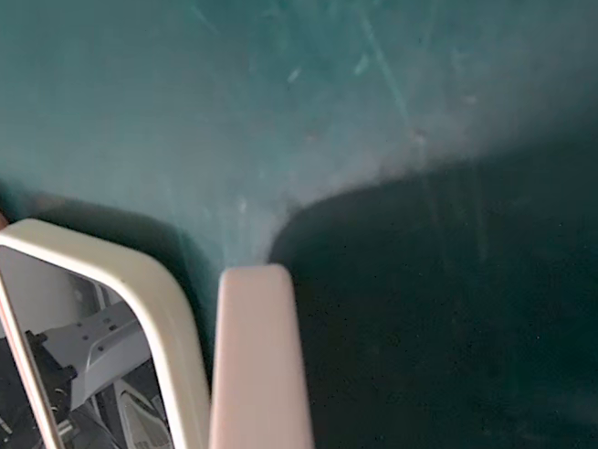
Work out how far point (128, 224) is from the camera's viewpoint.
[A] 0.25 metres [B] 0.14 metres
B
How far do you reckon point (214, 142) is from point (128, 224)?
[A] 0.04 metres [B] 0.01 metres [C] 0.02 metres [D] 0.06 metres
A
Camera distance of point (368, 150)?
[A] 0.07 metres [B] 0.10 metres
B
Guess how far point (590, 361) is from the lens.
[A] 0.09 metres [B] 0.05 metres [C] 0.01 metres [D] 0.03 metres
A
